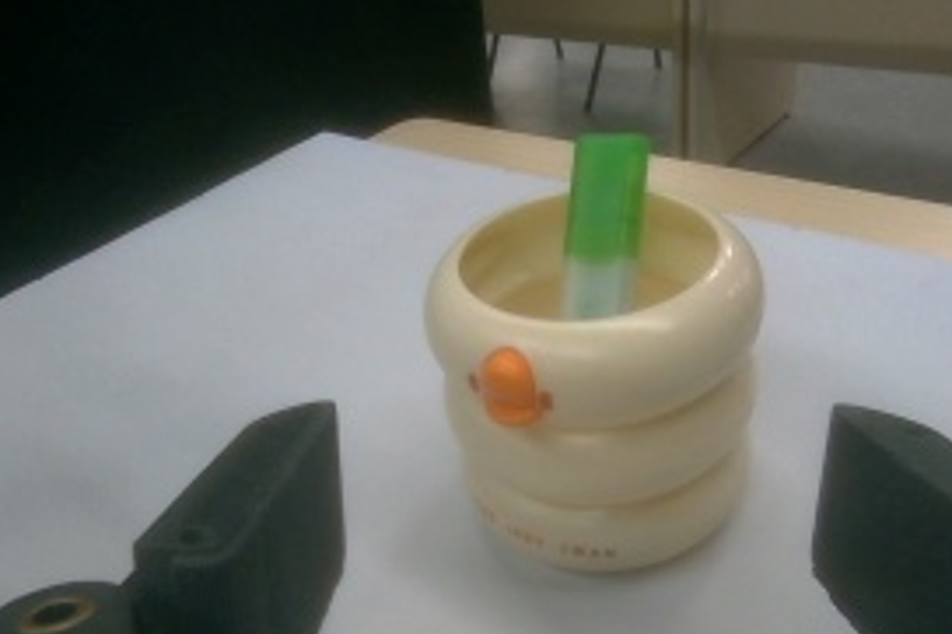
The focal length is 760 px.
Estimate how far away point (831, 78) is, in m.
2.365
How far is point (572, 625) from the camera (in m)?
0.244
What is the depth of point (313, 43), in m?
1.040
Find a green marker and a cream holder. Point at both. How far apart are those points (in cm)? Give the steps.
Green marker: at (610, 155), depth ≈ 23.7 cm
Cream holder: at (600, 408), depth ≈ 20.3 cm
Gap across the image ≈ 7.9 cm
Depth gap = 23.7 - 20.3 = 3.4 cm
Total distance = sqrt(gap across the image^2 + depth gap^2) = sqrt(7.9^2 + 3.4^2) = 8.6 cm
